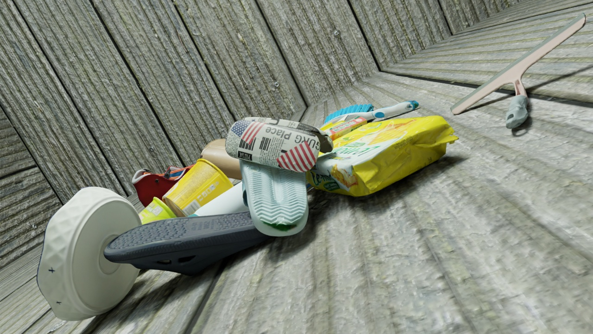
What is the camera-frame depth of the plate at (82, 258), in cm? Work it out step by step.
Opposite edges: (89, 186), (88, 318)
Real size across the line of sight: about 20.7 cm
Size in pixels = sqrt((89 - 88)^2 + (318 - 186)^2) = 132 px
Focal length: about 430 px
Distance = focal length * real size / size in pixels = 430 * 20.7 / 132 = 67.4 cm
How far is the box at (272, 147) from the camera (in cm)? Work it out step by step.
Opposite edges: (228, 129), (331, 151)
Real size across the line of sight: about 16.0 cm
Size in pixels = sqrt((331 - 228)^2 + (151 - 129)^2) = 105 px
Distance = focal length * real size / size in pixels = 430 * 16.0 / 105 = 65.5 cm
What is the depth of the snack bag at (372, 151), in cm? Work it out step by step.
Opposite edges: (313, 187), (446, 121)
Real size across the line of sight: about 22.6 cm
Size in pixels = sqrt((446 - 313)^2 + (187 - 121)^2) = 148 px
Distance = focal length * real size / size in pixels = 430 * 22.6 / 148 = 65.7 cm
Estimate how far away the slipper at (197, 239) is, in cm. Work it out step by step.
Opposite edges: (104, 251), (269, 238)
Real size across the line of sight: about 25.1 cm
Size in pixels = sqrt((269 - 104)^2 + (251 - 238)^2) = 166 px
Distance = focal length * real size / size in pixels = 430 * 25.1 / 166 = 65.0 cm
